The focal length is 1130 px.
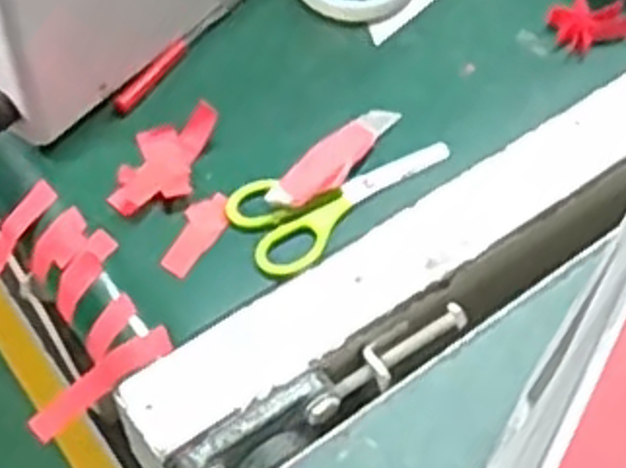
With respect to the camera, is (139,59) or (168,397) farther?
(139,59)

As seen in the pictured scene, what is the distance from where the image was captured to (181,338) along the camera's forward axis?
589mm

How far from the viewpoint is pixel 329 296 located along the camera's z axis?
0.60 meters

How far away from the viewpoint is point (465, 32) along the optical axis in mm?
704

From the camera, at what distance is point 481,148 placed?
2.151 feet

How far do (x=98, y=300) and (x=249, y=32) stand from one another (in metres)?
0.20

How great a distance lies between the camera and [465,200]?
633mm

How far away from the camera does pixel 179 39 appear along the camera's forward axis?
0.68 meters

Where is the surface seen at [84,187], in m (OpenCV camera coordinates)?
(-0.129, -0.026, 0.635)

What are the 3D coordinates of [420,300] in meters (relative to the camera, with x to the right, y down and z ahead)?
(0.058, 0.035, 0.607)

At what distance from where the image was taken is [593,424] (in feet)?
0.84

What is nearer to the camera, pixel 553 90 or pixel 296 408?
pixel 296 408

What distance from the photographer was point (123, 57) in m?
0.65

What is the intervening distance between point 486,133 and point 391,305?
0.424 feet

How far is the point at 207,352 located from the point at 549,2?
0.32 meters

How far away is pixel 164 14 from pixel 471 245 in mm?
221

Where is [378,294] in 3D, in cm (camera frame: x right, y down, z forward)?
(3.5, 3.2, 60.2)

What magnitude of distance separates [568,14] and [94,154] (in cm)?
29.8

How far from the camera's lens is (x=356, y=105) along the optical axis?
0.67 metres

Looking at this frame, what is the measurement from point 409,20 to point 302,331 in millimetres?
229
